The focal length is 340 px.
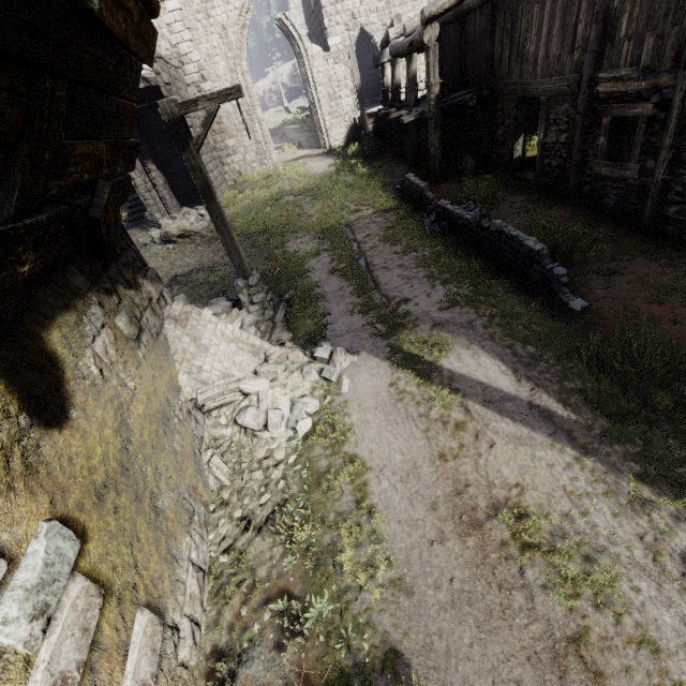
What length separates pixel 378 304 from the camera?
26.1ft

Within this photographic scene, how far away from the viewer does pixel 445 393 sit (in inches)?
215

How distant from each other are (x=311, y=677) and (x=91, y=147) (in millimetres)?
5968

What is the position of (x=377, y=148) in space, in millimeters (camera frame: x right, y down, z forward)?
(1963, -10963, 19328)

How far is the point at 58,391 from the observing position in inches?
123

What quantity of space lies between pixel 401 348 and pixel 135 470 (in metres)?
4.54

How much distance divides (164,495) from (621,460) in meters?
5.51

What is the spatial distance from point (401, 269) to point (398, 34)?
12.1 m

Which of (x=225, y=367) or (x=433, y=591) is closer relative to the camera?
(x=433, y=591)

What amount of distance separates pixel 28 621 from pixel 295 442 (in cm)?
372

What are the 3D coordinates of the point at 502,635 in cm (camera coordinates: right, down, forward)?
(149, 274, 322)

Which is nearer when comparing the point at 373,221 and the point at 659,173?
the point at 659,173

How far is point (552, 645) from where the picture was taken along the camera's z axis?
3.09 meters

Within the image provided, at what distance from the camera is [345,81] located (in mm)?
20641

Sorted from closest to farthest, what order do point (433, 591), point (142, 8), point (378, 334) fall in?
point (433, 591) → point (142, 8) → point (378, 334)

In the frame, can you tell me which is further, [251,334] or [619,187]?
[619,187]

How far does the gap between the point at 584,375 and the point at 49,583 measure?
21.1 feet

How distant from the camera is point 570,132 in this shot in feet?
30.0

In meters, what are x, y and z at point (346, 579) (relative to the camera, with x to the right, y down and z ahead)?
(0.04, 2.67, 3.88)

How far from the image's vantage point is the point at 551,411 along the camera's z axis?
4.79m

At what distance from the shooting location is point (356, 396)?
19.3 ft

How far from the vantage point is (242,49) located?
1906 cm

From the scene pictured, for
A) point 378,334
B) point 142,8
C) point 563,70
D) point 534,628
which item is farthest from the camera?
point 563,70
